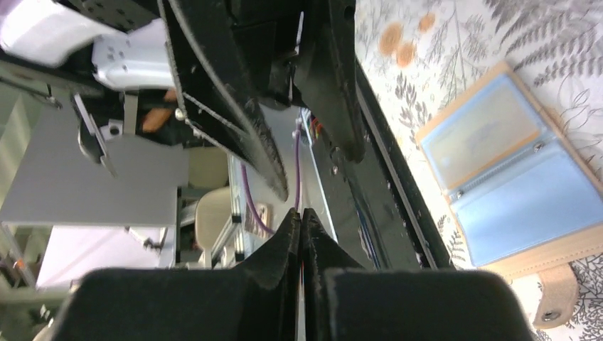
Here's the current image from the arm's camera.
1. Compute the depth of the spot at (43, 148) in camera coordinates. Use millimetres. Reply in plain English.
The distance from the camera to the spot at (43, 148) is 1889 mm.
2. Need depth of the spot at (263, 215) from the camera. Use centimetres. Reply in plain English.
Along the camera's viewing axis, the spot at (263, 215) is 67.7 cm out.
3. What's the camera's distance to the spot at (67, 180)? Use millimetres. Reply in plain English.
The camera sees the spot at (67, 180) at a depth of 1905 mm.
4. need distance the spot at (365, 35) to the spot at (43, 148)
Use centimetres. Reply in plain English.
The real-world distance between the spot at (365, 35) and the spot at (43, 148) is approximately 224.4 cm.
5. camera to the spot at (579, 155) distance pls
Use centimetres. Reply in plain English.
The spot at (579, 155) appears at a camera distance of 20.8 cm.
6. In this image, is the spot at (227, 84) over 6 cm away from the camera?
Yes.
